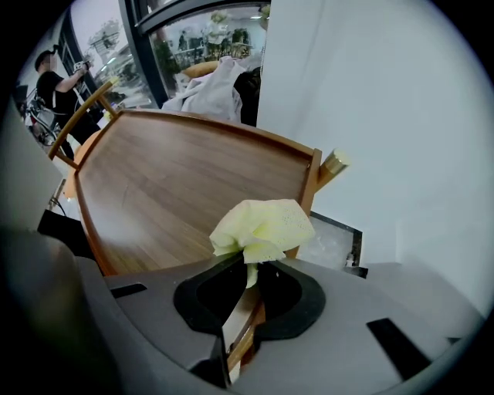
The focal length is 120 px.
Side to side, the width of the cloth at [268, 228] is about 5.3 cm.
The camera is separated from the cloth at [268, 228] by 10.1 cm.
